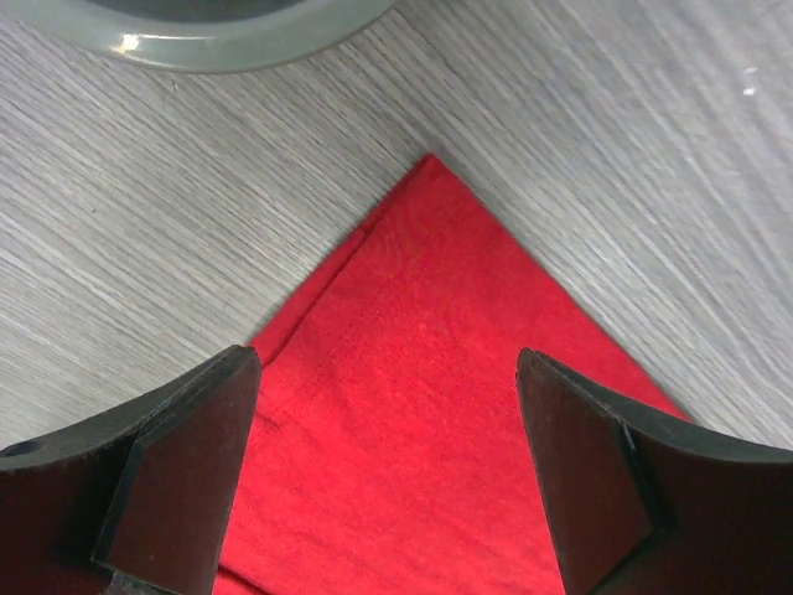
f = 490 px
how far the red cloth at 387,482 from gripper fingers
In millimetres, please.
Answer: 109
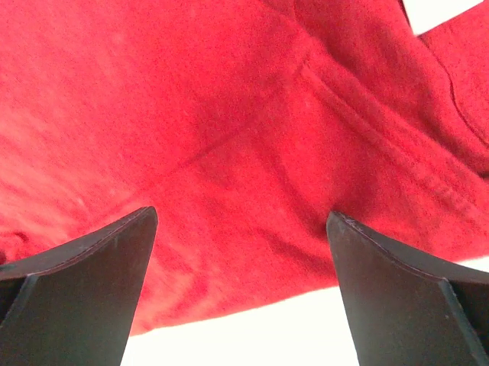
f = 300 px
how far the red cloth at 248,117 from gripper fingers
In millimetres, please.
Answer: 49
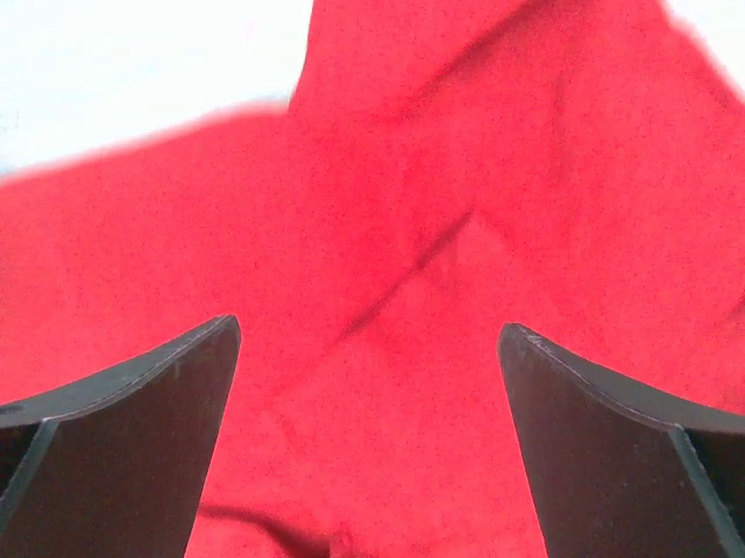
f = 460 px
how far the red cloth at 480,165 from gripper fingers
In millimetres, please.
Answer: 140
